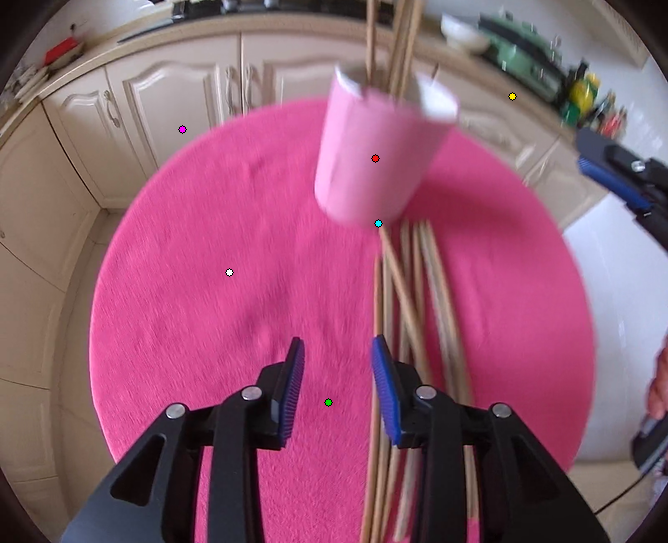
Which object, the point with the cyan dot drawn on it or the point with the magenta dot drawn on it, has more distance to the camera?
The point with the magenta dot drawn on it.

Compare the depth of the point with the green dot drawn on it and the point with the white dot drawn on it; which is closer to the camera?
The point with the green dot drawn on it.

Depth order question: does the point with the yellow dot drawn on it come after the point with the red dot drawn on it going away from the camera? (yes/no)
Yes.

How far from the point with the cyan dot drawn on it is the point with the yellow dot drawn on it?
54.8 cm.

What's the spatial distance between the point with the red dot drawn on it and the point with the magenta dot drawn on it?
68.5 cm.

